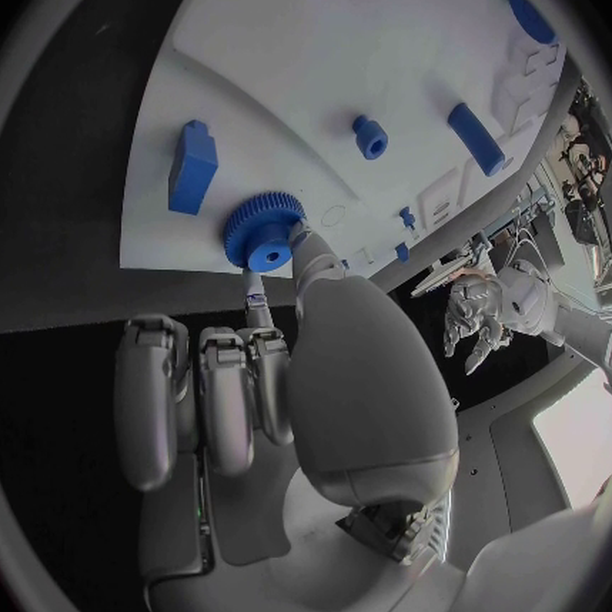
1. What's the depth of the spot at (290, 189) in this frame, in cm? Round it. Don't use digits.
eleven centimetres
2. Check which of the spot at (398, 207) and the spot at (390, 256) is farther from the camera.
the spot at (390, 256)
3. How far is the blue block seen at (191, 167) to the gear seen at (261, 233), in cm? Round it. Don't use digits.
six centimetres
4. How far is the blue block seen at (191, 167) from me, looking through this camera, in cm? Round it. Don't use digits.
five centimetres
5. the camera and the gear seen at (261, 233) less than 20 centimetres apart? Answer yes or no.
yes
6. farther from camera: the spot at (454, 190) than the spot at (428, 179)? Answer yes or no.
yes
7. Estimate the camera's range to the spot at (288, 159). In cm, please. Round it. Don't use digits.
nine centimetres
